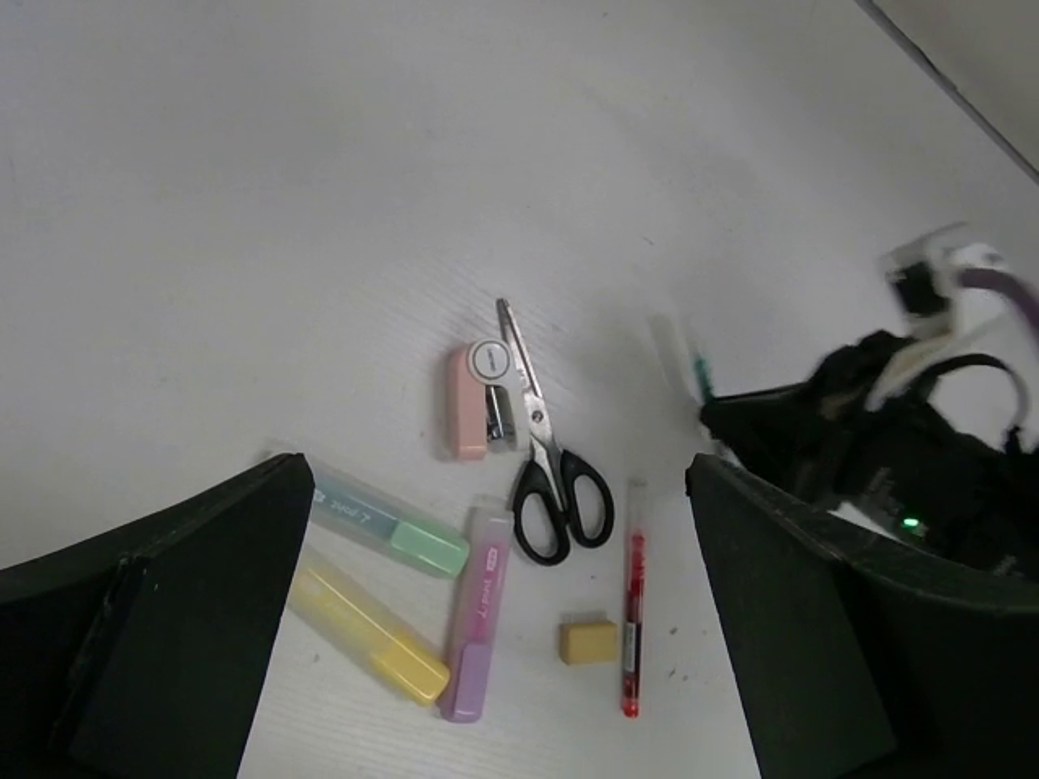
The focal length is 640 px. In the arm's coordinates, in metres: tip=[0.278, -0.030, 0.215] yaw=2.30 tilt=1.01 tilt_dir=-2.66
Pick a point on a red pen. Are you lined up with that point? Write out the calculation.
Red pen: pixel (637, 487)
Going straight down, the gripper lands at: (372, 457)
Gap right in the image ≈ 0.164 m
Gap up in the image ≈ -0.021 m
Image right, in the arm's axes = (cos(yaw), sin(yaw)) = (cos(2.30), sin(2.30)) = (-0.666, 0.746)
Image up, in the arm's axes = (-sin(yaw), cos(yaw)) = (-0.746, -0.666)
Move = gap right * image right + gap up * image up = 0.164 * (-0.666, 0.746) + (-0.021) * (-0.746, -0.666) = (-0.094, 0.136) m
Goal = tip + move = (0.278, -0.030) + (-0.094, 0.136) = (0.184, 0.106) m
Length of the move = sqrt((-0.094)^2 + 0.136^2) = 0.165 m
Lined up (within 0.02 m)? 0.165 >= 0.02, so no
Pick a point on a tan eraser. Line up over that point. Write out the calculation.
Tan eraser: pixel (586, 641)
Going straight down, the gripper lands at: (372, 457)
Gap right in the image ≈ 0.124 m
Gap up in the image ≈ -0.110 m
Image right, in the arm's axes = (cos(yaw), sin(yaw)) = (cos(2.30), sin(2.30)) = (-0.666, 0.746)
Image up, in the arm's axes = (-sin(yaw), cos(yaw)) = (-0.746, -0.666)
Move = gap right * image right + gap up * image up = 0.124 * (-0.666, 0.746) + (-0.110) * (-0.746, -0.666) = (-0.001, 0.166) m
Goal = tip + move = (0.278, -0.030) + (-0.001, 0.166) = (0.277, 0.136) m
Length of the move = sqrt((-0.001)^2 + 0.166^2) = 0.166 m
Lined up to begin with (within 0.02 m)? 0.166 >= 0.02, so no
